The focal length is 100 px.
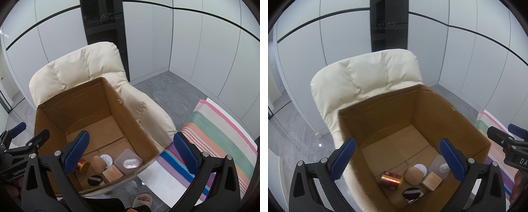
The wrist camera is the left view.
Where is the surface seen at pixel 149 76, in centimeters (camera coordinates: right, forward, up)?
(28.0, 138.2, 41.2)

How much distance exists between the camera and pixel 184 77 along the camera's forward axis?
1295mm

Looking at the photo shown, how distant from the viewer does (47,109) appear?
0.932ft

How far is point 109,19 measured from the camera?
2.039ft

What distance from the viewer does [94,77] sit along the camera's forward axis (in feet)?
1.606

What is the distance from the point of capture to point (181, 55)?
1157mm

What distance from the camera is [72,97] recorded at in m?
0.321

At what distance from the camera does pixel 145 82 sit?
134.0cm

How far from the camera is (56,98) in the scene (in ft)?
0.934

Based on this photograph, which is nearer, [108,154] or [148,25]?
[108,154]

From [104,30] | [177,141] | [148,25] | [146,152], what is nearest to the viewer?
[177,141]

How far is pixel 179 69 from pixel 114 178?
1.531 meters

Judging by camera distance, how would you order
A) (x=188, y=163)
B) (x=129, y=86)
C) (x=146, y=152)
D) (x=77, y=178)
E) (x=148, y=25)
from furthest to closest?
(x=148, y=25)
(x=129, y=86)
(x=77, y=178)
(x=146, y=152)
(x=188, y=163)

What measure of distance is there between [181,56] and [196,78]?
0.372 metres

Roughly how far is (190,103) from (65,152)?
4.059ft

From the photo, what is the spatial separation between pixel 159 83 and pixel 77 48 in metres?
1.081

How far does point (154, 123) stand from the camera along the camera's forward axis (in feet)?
1.164

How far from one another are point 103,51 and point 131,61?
0.684 metres

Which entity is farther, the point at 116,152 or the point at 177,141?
the point at 116,152

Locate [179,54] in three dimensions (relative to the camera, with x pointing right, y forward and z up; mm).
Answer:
(698, 1178, 731)

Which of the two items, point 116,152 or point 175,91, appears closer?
point 116,152

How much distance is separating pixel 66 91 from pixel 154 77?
1.299 m

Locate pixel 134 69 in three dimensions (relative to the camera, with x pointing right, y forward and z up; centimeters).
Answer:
(5.1, 115.2, 44.1)
